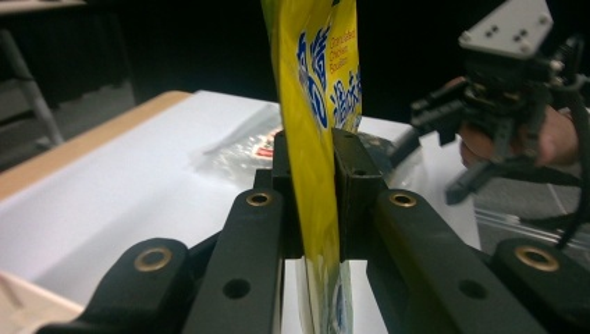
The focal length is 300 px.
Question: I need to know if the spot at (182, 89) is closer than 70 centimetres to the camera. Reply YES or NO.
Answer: NO.

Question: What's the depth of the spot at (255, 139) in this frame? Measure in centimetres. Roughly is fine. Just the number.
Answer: 42

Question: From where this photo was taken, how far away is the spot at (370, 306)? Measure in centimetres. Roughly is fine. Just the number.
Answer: 25

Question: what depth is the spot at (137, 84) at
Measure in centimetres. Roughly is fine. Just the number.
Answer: 141

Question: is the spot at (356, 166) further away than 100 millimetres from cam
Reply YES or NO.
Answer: NO.

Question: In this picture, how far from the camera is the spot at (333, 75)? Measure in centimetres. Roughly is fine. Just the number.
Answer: 12

